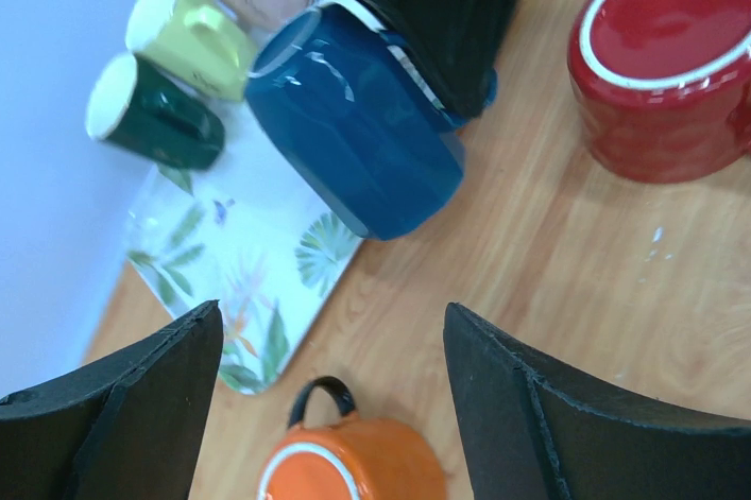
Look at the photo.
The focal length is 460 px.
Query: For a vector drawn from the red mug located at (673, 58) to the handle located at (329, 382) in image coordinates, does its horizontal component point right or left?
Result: Left.
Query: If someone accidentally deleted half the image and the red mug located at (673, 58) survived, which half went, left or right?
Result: Left.
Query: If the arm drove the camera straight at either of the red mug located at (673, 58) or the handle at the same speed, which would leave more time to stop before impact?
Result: The handle.
